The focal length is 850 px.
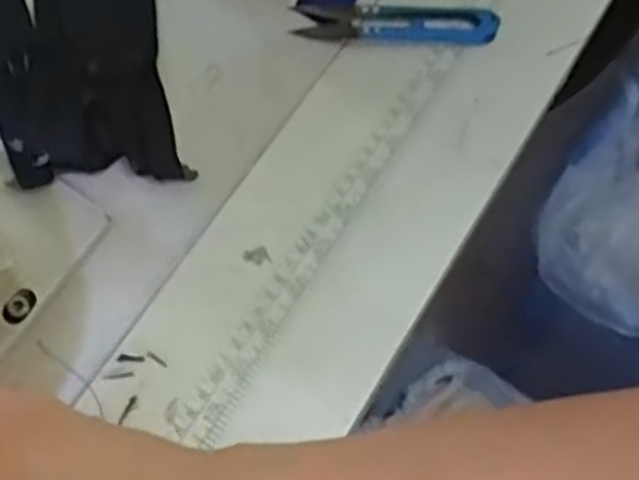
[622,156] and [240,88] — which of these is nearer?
[240,88]

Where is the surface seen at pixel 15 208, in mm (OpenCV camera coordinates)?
(-150, -16, 412)

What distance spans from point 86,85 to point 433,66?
200 mm

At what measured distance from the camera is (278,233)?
0.445 meters

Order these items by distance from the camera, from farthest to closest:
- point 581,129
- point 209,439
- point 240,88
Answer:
point 581,129 > point 240,88 > point 209,439

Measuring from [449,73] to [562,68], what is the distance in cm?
6.9

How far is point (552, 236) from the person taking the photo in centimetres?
63.6

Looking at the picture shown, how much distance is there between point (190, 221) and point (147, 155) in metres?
0.041

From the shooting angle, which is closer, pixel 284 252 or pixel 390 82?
pixel 284 252

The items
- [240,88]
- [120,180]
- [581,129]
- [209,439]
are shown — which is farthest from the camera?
[581,129]

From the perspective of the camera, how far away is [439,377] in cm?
60.3

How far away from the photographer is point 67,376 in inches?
15.81

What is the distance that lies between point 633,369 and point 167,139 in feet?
1.361

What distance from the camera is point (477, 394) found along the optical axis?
59.2cm

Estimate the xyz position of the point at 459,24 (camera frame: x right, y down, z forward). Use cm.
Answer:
(8.2, -12.7, 51.2)

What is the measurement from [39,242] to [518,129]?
268 mm

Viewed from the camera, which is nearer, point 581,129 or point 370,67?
point 370,67

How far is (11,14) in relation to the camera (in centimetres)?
45.9

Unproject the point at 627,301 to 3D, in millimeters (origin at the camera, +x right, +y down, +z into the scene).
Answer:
(224, 45, 643)

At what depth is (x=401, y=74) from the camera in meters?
0.499

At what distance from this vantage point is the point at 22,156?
0.418m

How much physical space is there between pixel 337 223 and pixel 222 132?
0.082 meters

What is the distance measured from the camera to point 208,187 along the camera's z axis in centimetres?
45.3
